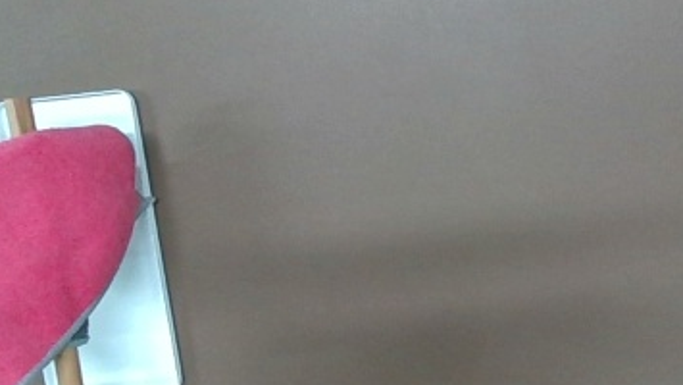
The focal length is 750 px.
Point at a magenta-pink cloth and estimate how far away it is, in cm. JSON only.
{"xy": [25, 220], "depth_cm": 46.1}
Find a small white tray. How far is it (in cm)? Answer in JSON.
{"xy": [127, 360], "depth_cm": 58.3}
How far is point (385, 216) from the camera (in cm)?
56.8
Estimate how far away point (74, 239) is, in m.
0.475
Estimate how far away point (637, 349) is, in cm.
57.9
